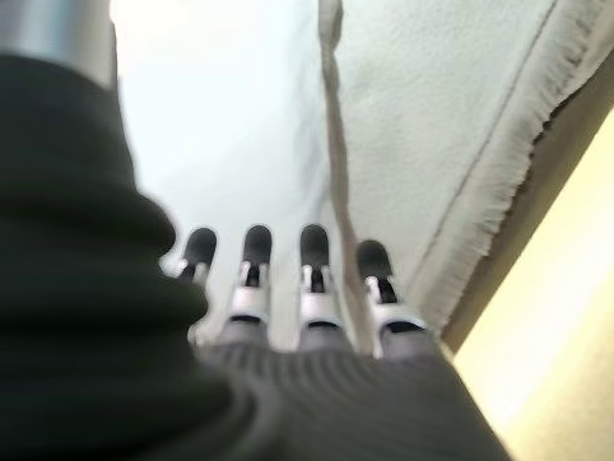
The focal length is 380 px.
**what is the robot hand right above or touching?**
the robot hand is over a pale piece of fabric.

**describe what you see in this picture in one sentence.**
a robot hand with four visible fingers reaches over pale cloth with a frayed edge, with a yellowish surface off to the right.

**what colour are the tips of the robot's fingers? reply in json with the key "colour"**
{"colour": "black"}

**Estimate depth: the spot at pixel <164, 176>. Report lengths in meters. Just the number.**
0.693

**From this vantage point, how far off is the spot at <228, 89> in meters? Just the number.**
0.649

